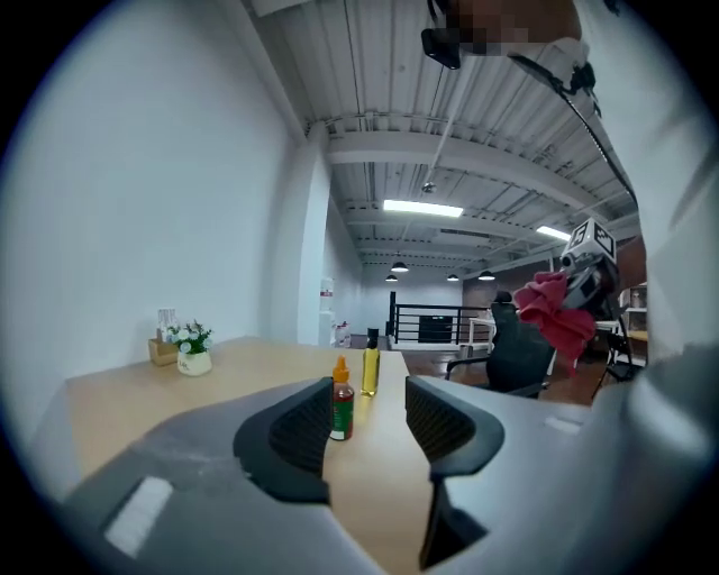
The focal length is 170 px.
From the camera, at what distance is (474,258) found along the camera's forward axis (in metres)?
4.184

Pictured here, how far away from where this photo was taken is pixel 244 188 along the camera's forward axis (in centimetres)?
86.0

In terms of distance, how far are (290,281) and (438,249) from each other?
4.163 m

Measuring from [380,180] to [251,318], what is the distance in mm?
2622

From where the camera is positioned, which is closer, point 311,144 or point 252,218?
point 252,218

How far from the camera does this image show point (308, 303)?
1.488 metres

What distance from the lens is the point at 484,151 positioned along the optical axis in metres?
1.395

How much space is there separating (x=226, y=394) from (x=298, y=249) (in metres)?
1.153

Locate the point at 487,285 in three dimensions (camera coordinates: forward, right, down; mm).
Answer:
(4221, 3521, -128)

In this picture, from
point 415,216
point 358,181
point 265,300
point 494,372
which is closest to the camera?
point 494,372

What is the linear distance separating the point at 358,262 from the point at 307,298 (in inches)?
143.99

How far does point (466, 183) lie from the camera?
7.178 feet

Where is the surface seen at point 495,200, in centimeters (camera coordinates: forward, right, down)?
(240.3, 240.0, -162.9)

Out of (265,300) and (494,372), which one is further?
(265,300)

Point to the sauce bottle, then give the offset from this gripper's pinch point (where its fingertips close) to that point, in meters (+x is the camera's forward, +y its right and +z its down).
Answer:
(343, 412), offset (0.159, -0.044, 0.170)

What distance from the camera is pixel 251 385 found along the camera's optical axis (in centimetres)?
42.5

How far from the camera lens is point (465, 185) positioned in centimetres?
224.4

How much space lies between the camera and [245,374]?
0.485 m
